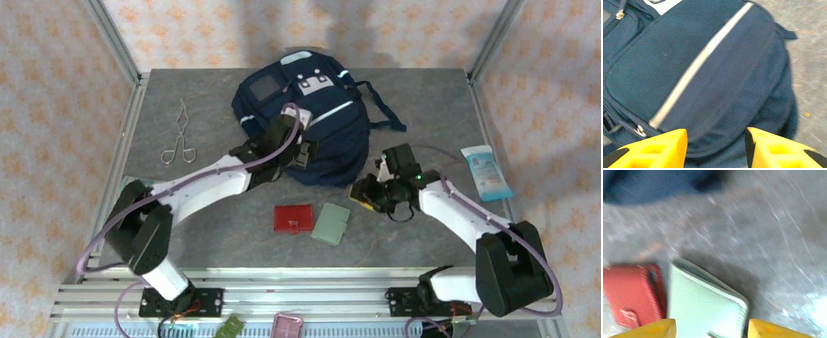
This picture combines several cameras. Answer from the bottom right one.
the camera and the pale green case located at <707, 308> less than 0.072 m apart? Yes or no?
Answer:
No
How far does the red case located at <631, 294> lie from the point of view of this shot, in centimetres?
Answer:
Approximately 22.7 cm
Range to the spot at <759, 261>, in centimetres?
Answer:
Approximately 14.2 cm
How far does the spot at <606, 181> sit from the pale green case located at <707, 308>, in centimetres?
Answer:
Approximately 11.4 cm
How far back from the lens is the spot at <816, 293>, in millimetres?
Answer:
Approximately 126 mm
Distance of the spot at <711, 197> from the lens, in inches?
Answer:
Approximately 5.9 in
